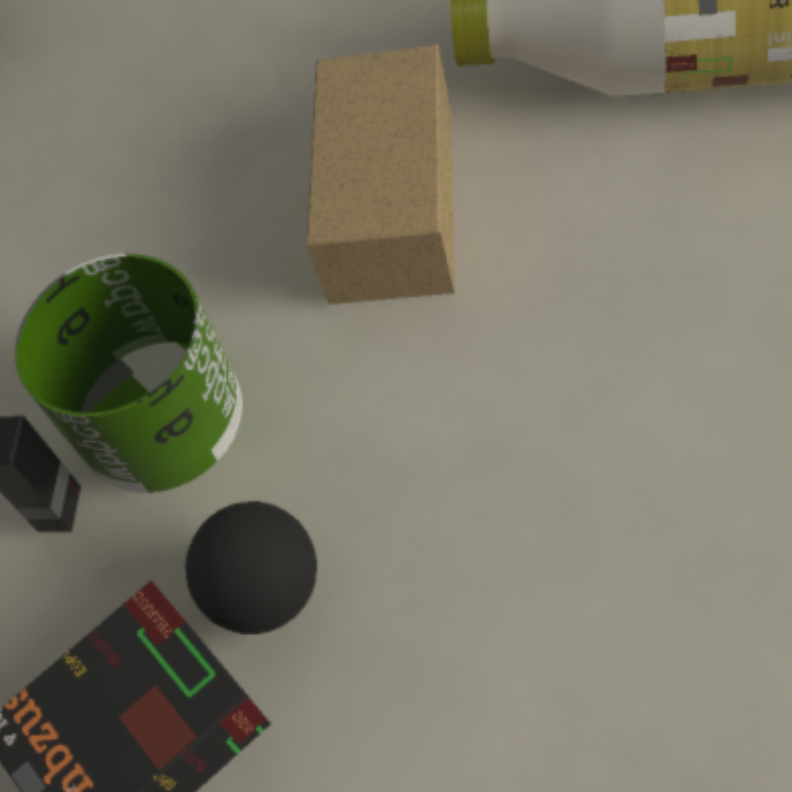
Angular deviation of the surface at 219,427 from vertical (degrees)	2 deg
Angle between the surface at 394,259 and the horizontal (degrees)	90 deg
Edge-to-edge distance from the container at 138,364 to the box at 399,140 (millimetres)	41 millimetres
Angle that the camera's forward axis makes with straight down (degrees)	32 deg
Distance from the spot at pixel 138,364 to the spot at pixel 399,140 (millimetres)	121 millimetres
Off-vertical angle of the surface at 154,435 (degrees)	1 deg
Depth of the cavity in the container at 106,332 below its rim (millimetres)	51 millimetres
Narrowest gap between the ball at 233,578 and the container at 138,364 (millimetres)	30 millimetres
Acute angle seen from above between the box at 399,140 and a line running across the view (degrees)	90 deg
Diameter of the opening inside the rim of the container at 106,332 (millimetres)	58 millimetres
